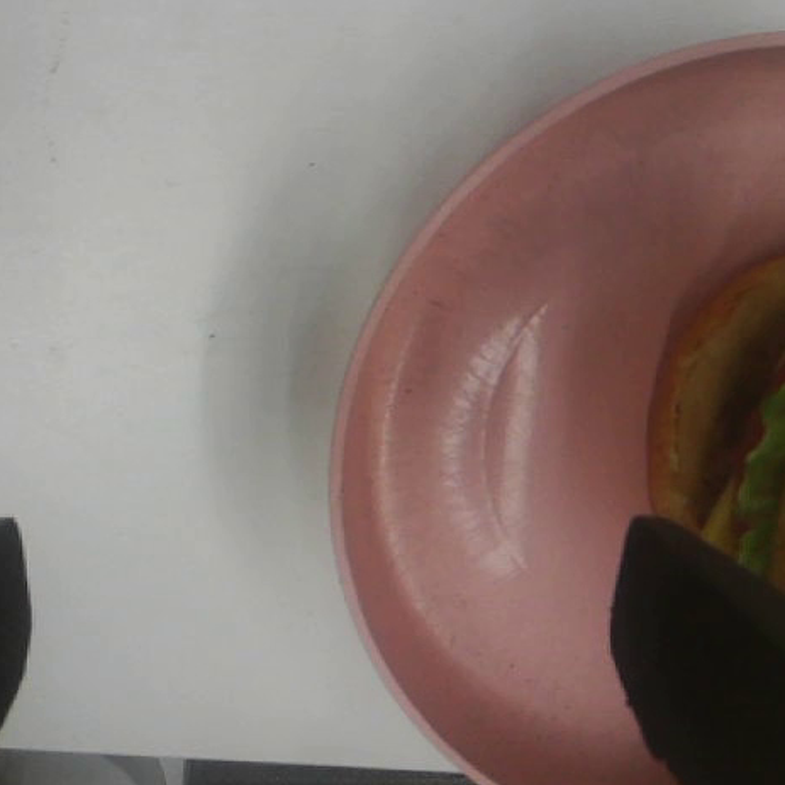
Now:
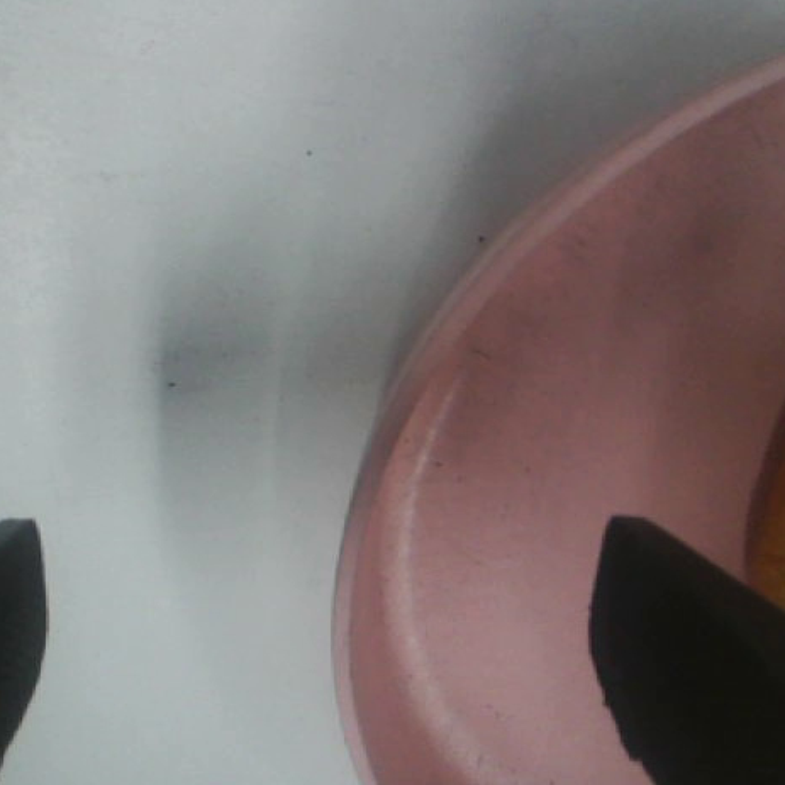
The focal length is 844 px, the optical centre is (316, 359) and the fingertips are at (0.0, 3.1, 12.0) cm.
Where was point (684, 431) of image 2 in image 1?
[595, 353]
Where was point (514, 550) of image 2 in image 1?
[468, 460]
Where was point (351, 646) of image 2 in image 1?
[346, 536]
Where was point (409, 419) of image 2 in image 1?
[385, 351]
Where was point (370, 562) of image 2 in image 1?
[358, 465]
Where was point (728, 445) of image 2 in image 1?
[631, 361]
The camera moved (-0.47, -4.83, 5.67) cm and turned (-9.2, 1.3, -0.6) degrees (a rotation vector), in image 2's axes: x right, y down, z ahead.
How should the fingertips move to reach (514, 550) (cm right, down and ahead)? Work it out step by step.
Same point in image 1: (468, 460)
Lens distortion: small
Without the rotation = (468, 460) rotated by (9.2, -1.3, 0.6) degrees = (447, 325)
Shift in y = 325 - 550 = -225 px
Pixels from centre = 325 - 359 = -34 px
Depth = (focal length × move down - pixels from centre × move ahead) / shift = (844 × (-4.83) - (-34) × 5.67) / (-225) = (-4076.52 - (-192.78)) / (-225) = -3883.74 / (-225) = 17.3 cm
Right of the camera = (x - centre x) × depth / focal length = (514 - 316) × 17.3 / 844 = 4.1 cm
Down from the camera = (y - centre y) × depth / focal length = (550 - 359) × 17.3 / 844 = 3.9 cm
From the fingertips = (right, down, depth) - fingertips = (4.1, 3.9, 17.3) - (0.0, 3.1, 12.0) = (4.1, 0.8, 5.3) cm
Between the fingers? no
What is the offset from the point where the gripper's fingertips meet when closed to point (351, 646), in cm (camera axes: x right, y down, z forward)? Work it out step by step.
Same point in image 1: (346, 536)
Lens distortion: small
Without the rotation = (346, 536) rotated by (9.2, -1.3, 0.6) degrees = (325, 398)
Shift in y = 398 - 646 = -248 px
Pixels from centre = 398 - 359 = 39 px
Depth = (focal length × move down - pixels from centre × move ahead) / shift = (844 × (-4.83) - 39 × 5.67) / (-248) = (-4076.52 - 221.13) / (-248) = -4297.65 / (-248) = 17.3 cm
Right of the camera = (x - centre x) × depth / focal length = (351 - 316) × 17.3 / 844 = 0.7 cm
Down from the camera = (y - centre y) × depth / focal length = (646 - 359) × 17.3 / 844 = 5.9 cm
From the fingertips = (right, down, depth) - fingertips = (0.7, 5.9, 17.3) - (0.0, 3.1, 12.0) = (0.7, 2.8, 5.3) cm
Between the fingers? no
